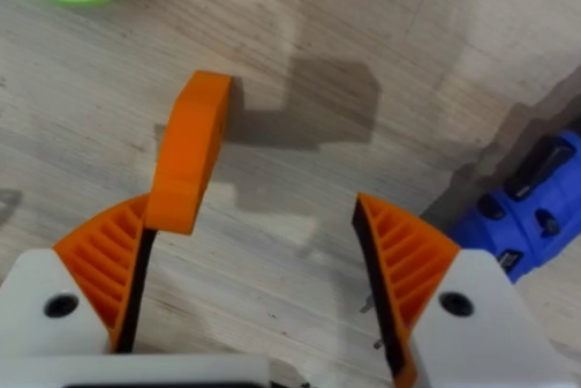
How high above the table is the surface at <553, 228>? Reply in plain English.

The surface at <553, 228> is 4.1 cm above the table.

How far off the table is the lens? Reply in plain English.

The camera is 22.4 cm above the table.

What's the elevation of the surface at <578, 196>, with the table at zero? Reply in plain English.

The surface at <578, 196> is 3.7 cm above the table.

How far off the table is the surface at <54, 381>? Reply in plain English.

The surface at <54, 381> is 17.8 cm above the table.

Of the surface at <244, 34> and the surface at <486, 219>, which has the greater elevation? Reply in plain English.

Of the surface at <244, 34> and the surface at <486, 219>, the surface at <486, 219> is higher.

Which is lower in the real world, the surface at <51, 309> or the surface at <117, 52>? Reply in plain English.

The one that's lower is the surface at <117, 52>.

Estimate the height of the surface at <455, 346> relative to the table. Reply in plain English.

Relative to the table, the height of the surface at <455, 346> is 17.4 cm.

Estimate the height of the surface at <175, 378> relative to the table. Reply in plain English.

Relative to the table, the height of the surface at <175, 378> is 17.4 cm.

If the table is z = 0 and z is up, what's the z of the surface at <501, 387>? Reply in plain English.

Relative to the table, the height of the surface at <501, 387> is 18.0 cm.

